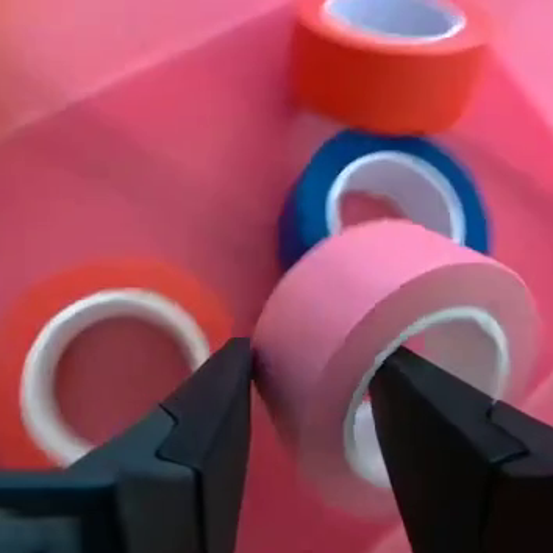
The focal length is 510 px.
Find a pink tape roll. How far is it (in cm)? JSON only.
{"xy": [388, 286], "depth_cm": 9.5}
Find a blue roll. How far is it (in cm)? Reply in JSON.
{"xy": [397, 169], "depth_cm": 15.5}
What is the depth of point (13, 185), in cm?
15.4
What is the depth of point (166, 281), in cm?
15.6
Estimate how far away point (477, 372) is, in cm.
11.7
